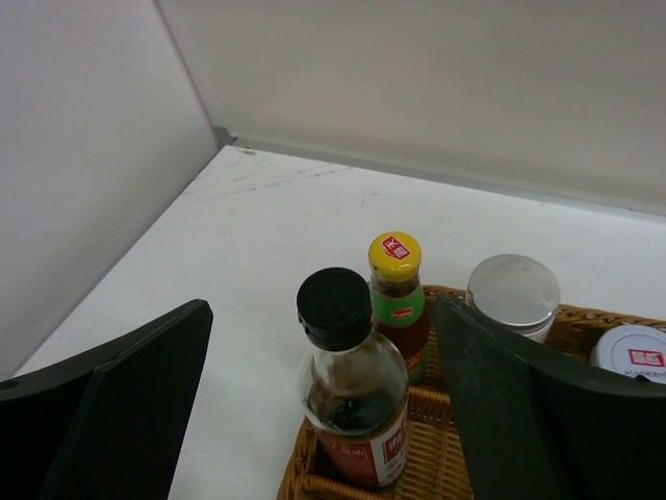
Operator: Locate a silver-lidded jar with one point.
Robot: column 513, row 295
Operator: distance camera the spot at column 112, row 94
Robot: 58.1 cm
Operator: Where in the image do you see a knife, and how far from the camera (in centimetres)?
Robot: not in this picture
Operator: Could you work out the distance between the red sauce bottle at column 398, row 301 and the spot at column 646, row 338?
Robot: 18.2 cm
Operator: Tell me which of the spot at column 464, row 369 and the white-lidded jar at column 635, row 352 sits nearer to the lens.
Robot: the spot at column 464, row 369
